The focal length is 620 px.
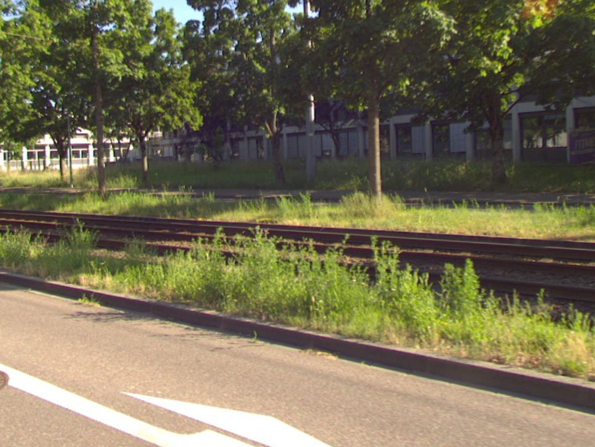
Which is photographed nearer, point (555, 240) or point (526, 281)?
point (526, 281)

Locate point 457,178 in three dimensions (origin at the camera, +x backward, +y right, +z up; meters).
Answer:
(-28.84, 7.13, 2.02)

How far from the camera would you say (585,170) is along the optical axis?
1339 inches

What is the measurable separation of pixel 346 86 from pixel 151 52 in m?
10.9

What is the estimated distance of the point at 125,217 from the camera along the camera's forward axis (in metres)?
19.1

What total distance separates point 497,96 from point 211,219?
49.5ft

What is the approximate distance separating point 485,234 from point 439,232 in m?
0.90

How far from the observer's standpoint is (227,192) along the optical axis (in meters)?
34.1

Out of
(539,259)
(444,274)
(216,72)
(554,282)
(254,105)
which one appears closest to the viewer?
(554,282)

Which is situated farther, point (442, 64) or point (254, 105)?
point (254, 105)

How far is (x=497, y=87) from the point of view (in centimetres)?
2412

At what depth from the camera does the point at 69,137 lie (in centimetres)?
4291

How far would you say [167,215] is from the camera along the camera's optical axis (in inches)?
722

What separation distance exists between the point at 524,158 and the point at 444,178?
10307 millimetres

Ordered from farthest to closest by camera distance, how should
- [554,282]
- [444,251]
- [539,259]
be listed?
[444,251] → [539,259] → [554,282]

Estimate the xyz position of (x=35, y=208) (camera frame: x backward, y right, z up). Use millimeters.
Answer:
(-23115, -10062, 535)

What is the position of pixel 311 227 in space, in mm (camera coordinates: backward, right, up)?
(-14796, 312, -87)

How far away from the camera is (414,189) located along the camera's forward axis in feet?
93.3

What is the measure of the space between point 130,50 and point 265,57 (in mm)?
12241

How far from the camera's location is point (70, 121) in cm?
4441

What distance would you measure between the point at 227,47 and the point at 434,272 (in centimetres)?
2331

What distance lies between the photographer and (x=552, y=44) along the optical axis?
22950 mm

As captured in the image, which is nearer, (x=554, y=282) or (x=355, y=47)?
(x=554, y=282)
